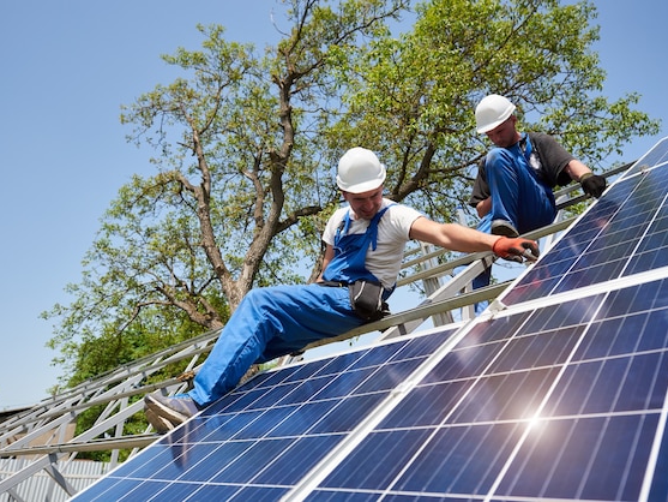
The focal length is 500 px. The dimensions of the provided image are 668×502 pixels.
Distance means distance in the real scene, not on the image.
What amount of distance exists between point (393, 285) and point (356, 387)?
179 centimetres

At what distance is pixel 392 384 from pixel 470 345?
15.0 inches

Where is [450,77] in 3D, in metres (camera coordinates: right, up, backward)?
(2.87, 4.28, -12.39)

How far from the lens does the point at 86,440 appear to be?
5826 mm

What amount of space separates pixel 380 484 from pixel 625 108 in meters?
15.4

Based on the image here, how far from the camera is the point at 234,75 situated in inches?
661

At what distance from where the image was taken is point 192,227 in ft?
54.2

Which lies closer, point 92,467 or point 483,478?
point 483,478

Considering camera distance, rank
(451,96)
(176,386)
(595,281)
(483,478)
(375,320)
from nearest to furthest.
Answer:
(483,478) → (595,281) → (375,320) → (176,386) → (451,96)

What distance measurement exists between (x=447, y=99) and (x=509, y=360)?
11.4 meters

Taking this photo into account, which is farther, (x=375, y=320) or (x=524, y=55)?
(x=524, y=55)

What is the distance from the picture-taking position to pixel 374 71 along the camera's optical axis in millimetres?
12170

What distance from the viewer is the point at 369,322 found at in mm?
3898

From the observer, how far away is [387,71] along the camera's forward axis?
1209 cm

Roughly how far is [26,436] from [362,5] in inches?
576

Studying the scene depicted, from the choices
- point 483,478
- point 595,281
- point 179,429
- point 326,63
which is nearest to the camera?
point 483,478

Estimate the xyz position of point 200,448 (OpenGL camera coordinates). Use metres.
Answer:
(-0.68, -1.01, -2.55)

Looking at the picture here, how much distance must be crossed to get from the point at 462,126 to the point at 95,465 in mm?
16352

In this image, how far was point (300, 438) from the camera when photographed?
2095 millimetres

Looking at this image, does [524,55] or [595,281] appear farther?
[524,55]

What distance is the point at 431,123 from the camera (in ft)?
40.7

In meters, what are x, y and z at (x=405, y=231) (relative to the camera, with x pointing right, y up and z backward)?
(0.55, 0.15, -3.84)

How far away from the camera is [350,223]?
4.13m
